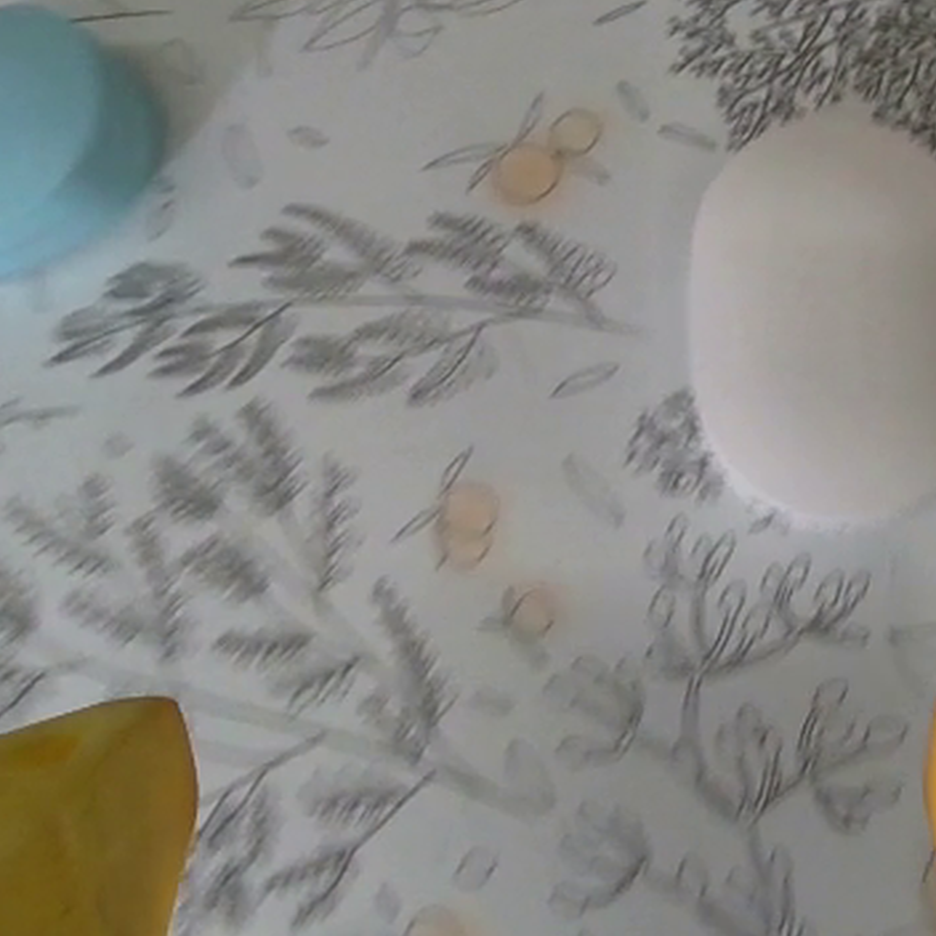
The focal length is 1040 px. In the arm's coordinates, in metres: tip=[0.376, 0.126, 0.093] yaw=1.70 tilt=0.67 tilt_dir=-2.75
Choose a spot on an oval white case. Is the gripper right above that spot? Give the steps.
Oval white case: at (833, 315)
Where the gripper would land: (654, 664)
Gap right in the picture ≈ 0.030 m
Gap up in the picture ≈ 0.050 m
Picture right, in the arm's axes = (cos(yaw), sin(yaw)) = (cos(1.70), sin(1.70)) = (-0.129, 0.992)
Picture up, in the arm's axes = (-sin(yaw), cos(yaw)) = (-0.992, -0.129)
Move = gap right × picture right + gap up × picture up = 0.030 × (-0.129, 0.992) + 0.050 × (-0.992, -0.129) = (-0.053, 0.023) m
Goal = tip + move = (0.376, 0.126) + (-0.053, 0.023) = (0.323, 0.149) m
Length of the move = √((-0.053)² + 0.023²) = 0.058 m
Lined up (within 0.02 m)? 0.058 ≥ 0.02, so no
